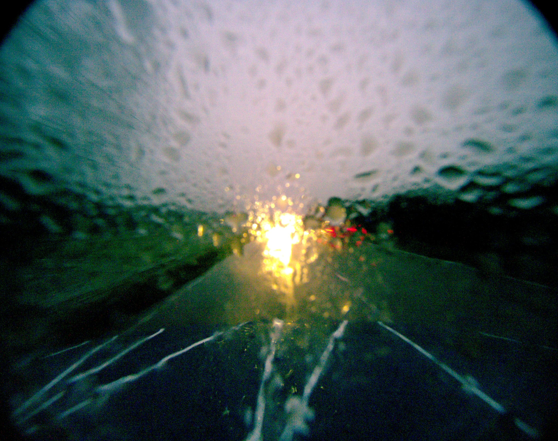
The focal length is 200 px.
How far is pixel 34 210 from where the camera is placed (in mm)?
5125

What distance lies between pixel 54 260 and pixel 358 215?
42.7m

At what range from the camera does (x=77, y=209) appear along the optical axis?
8.00 metres

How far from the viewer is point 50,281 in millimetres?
17917

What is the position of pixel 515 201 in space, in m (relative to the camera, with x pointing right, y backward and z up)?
(10.97, -9.12, 0.96)

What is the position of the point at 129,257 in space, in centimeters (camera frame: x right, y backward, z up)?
(-2283, -2966, -523)

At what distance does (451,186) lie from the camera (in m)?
16.6

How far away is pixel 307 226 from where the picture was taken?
4724 cm

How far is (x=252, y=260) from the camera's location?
863 centimetres

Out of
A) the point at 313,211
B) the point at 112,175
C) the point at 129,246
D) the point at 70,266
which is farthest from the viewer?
the point at 313,211

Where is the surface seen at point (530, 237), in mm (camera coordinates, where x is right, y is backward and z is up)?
(10570, -8284, -628)

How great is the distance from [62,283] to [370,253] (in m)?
24.7

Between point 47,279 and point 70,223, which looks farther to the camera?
point 47,279

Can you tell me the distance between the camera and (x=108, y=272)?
20.2 meters

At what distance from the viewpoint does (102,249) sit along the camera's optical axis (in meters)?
39.8

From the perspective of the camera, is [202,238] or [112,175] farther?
[202,238]

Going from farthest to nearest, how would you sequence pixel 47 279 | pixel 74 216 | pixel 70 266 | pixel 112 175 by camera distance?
pixel 70 266
pixel 47 279
pixel 112 175
pixel 74 216

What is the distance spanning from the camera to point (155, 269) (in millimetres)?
20305

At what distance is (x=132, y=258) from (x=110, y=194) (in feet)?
83.2

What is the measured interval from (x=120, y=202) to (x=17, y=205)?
3.52 m

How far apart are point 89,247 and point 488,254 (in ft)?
207

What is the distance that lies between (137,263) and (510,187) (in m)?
33.4
